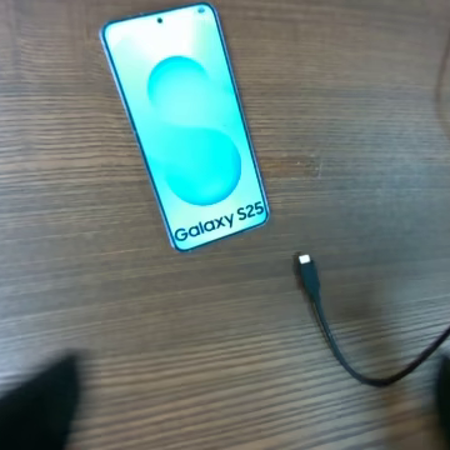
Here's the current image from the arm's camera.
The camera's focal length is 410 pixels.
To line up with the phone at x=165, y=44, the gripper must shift left.
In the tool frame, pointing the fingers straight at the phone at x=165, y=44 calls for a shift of 2.2 in to the left and 2.5 in up.
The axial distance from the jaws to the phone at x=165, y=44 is 7.6 in.
